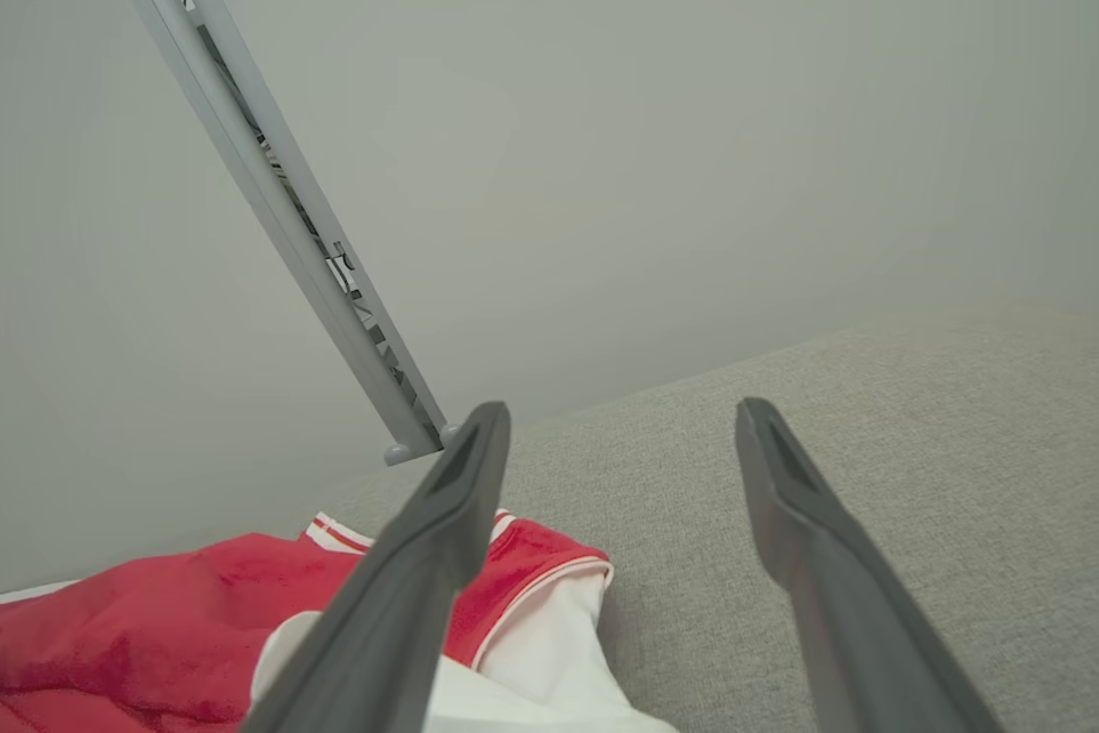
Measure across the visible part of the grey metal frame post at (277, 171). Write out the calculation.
True span ≈ 7.1 cm
Edge pixels: (242, 190), (303, 158)
Span in the image = √((303 − 242)² + (190 − 158)²) = 69 px
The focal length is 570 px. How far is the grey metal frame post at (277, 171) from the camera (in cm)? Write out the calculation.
Depth = focal length × true span / span in the image = 570 × 7.1 / 69 = 58.7 cm
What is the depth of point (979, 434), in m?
0.268
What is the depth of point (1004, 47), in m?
0.552
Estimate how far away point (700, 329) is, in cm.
67.4
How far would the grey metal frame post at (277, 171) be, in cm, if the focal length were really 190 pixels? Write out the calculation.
Depth = focal length × true span / span in the image = 190 × 7.1 / 69 = 19.6 cm
